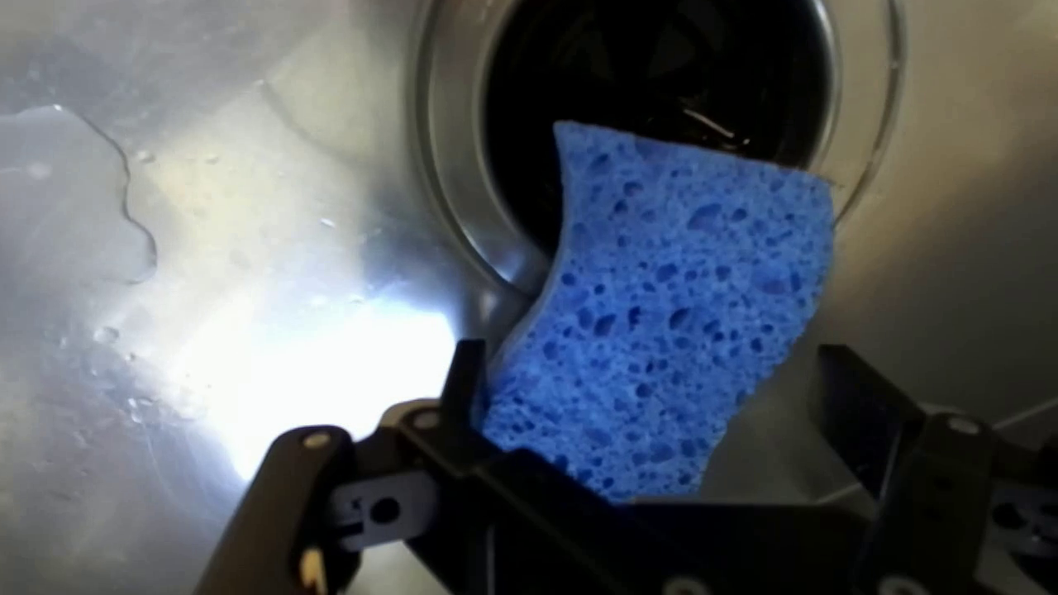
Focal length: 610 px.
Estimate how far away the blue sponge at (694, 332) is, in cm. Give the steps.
True size ≈ 6.3 cm
Edge pixels: (543, 293), (785, 356)
Size in pixels = sqrt((785 - 543)^2 + (356 - 293)^2) = 250 px
Depth = focal length * true size / size in pixels = 610 * 6.3 / 250 = 15.4 cm
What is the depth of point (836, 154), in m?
0.158
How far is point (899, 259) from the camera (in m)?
0.169
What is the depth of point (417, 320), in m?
0.164
